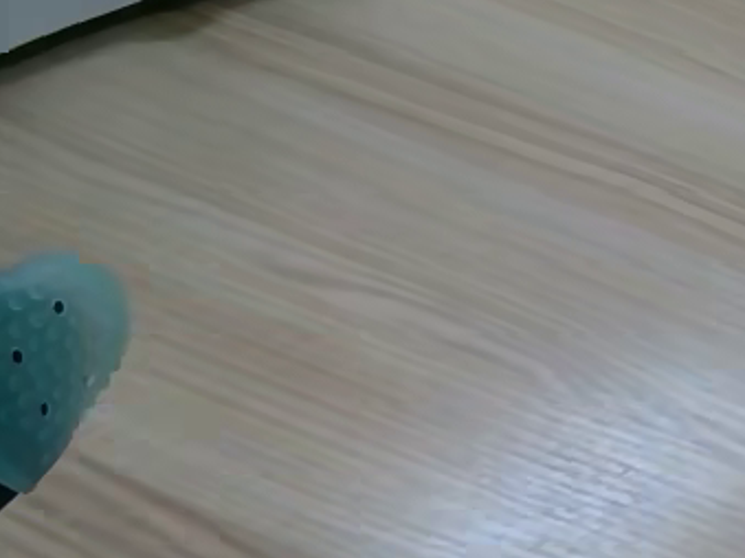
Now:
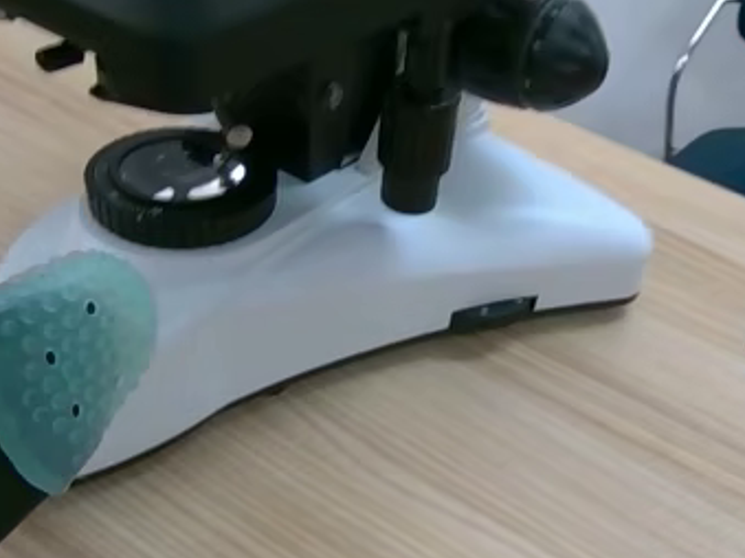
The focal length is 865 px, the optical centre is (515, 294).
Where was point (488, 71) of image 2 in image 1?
out of view
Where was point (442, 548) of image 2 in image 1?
[156, 241]
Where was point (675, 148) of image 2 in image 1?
out of view
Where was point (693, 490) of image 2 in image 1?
[439, 148]
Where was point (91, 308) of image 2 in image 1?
on the gripper
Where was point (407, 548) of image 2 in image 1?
[115, 247]
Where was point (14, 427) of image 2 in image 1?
on the gripper
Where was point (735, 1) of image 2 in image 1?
out of view
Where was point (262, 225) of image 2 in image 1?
out of view
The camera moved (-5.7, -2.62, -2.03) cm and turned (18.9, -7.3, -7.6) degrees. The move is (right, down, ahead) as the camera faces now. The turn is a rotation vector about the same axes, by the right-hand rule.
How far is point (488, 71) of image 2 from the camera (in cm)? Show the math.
In image 1: out of view, so can't triangulate
Depth by eye ≈ 33.1 cm
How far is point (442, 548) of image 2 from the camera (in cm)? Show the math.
In image 1: (156, 241)
Lens distortion: small
Without the rotation = (156, 241) rotated by (-18.9, 7.3, 7.6) degrees = (263, 488)
Parallax in x = 263 − 442 = -179 px
Pixels from centre = 263 − 515 = -252 px
Depth = (focal length × move right − pixels from centre × move ahead) / parallax = (865 × (-5.7) − (-252) × (-2.03)) / (-179) = (-4930.5 − 511.56) / (-179) = -5442.06 / (-179) = 30.4 cm
